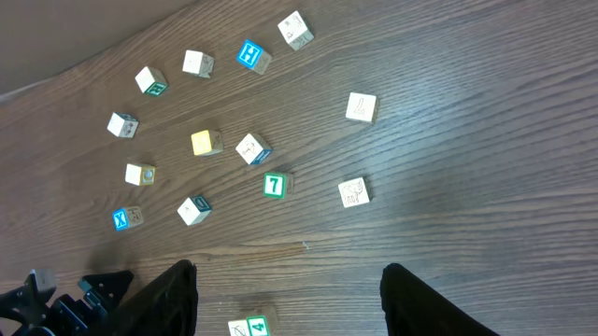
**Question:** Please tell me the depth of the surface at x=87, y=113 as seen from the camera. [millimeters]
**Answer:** 555 millimeters from the camera.

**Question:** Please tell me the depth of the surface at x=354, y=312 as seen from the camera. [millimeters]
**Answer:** 384 millimeters from the camera.

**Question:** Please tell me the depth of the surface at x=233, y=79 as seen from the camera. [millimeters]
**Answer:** 440 millimeters from the camera.

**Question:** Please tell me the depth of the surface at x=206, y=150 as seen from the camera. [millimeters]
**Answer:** 422 millimeters from the camera.

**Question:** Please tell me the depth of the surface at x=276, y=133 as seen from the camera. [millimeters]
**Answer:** 417 millimeters from the camera.

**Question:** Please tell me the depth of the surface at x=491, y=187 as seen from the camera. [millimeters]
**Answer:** 326 millimeters from the camera.

